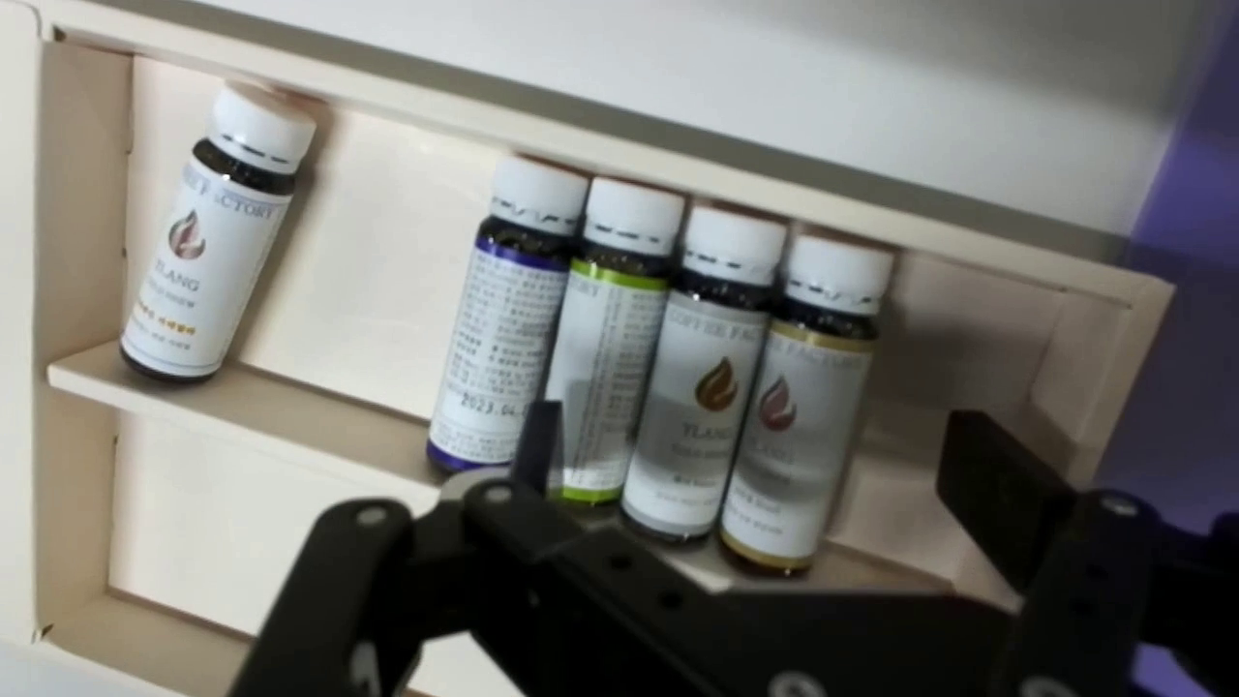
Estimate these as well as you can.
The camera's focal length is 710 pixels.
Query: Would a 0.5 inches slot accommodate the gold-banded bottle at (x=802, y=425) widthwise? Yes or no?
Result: No
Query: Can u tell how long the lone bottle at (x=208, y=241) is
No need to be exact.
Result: About 3 inches
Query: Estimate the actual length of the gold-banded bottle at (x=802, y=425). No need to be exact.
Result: About 3 inches
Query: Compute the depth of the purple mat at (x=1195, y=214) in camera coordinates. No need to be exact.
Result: About 6 inches
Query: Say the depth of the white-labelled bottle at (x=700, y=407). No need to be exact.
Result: About 7 inches
